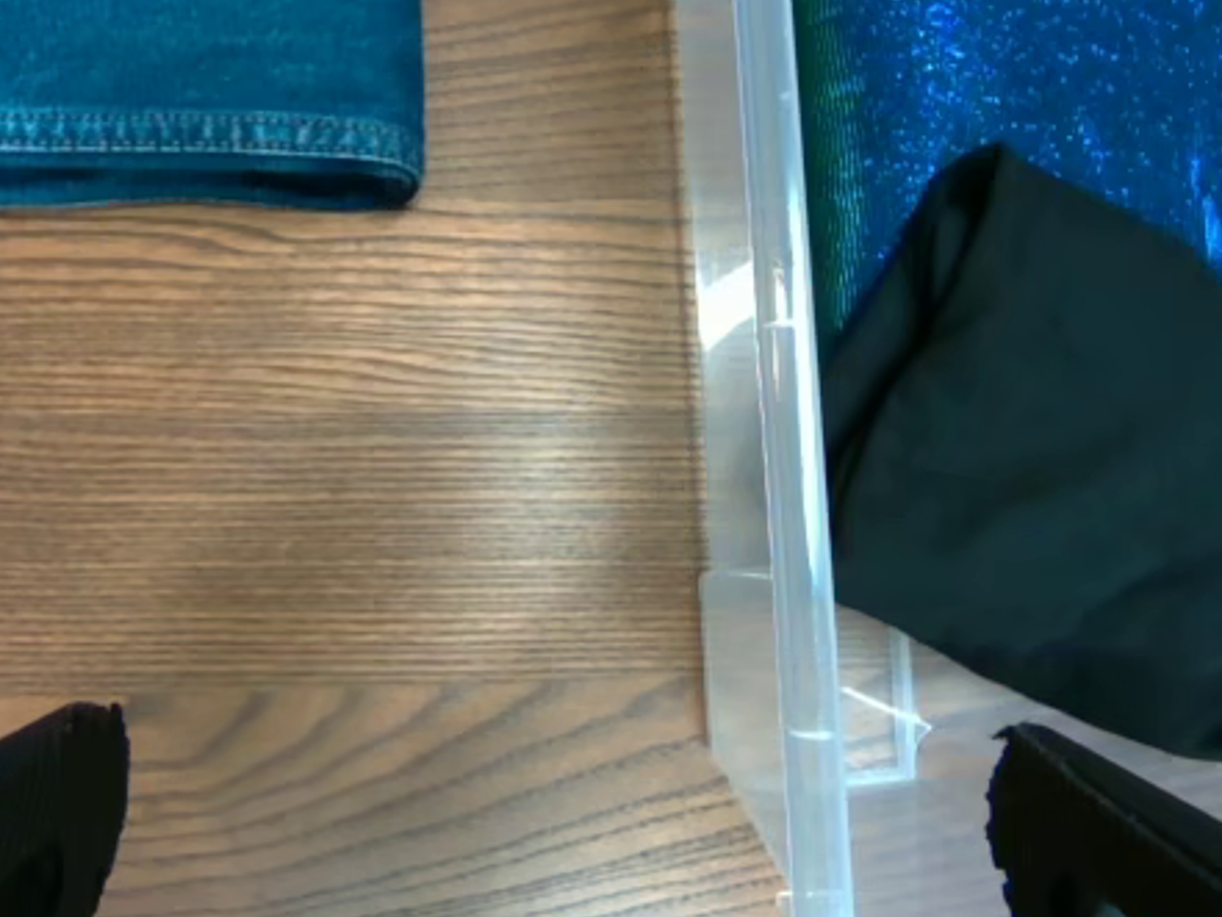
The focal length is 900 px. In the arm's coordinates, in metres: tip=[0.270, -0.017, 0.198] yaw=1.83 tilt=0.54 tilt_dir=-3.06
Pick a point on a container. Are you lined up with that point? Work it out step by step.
Container: at (899, 860)
Where the gripper would land: (484, 584)
Error right in the picture ≈ 0.144 m
Error up in the picture ≈ -0.095 m
Picture right, in the arm's axes = (cos(yaw), sin(yaw)) = (cos(1.83), sin(1.83)) = (-0.256, 0.967)
Picture up, in the arm's axes = (-sin(yaw), cos(yaw)) = (-0.967, -0.256)
Move = error right · picture right + error up · picture up = 0.144 · (-0.256, 0.967) + (-0.095) · (-0.967, -0.256) = (0.055, 0.164) m
New position = tip + move = (0.270, -0.017) + (0.055, 0.164) = (0.325, 0.147) m
Length of the move = √(0.055² + 0.164²) = 0.173 m
Lined up (within 0.02 m)? 0.173 ≥ 0.02, so no
